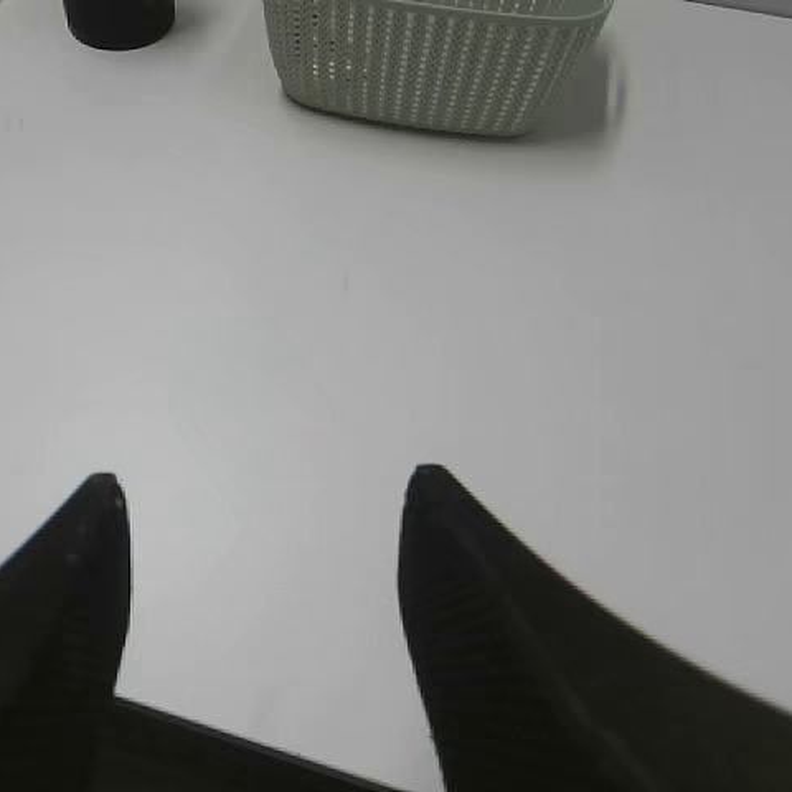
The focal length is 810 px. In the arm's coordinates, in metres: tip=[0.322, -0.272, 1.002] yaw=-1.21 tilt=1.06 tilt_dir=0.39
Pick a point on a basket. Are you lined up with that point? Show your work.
Basket: pixel (439, 56)
Spot straight below the gripper: (296, 790)
Offset right in the image ≈ 0.096 m
Offset up in the image ≈ 0.362 m
Image right, in the arm's axes = (cos(yaw), sin(yaw)) = (cos(-1.21), sin(-1.21)) = (0.353, -0.936)
Image up, in the arm's axes = (-sin(yaw), cos(yaw)) = (0.936, 0.353)
Move = offset right × image right + offset up × image up = 0.096 × (0.353, -0.936) + 0.362 × (0.936, 0.353) = (0.373, 0.038) m
New position = tip + move = (0.322, -0.272) + (0.373, 0.038) = (0.695, -0.234) m
Length of the move = √(0.373² + 0.038²) = 0.375 m
Lined up (within 0.02 m)? 0.375 ≥ 0.02, so no
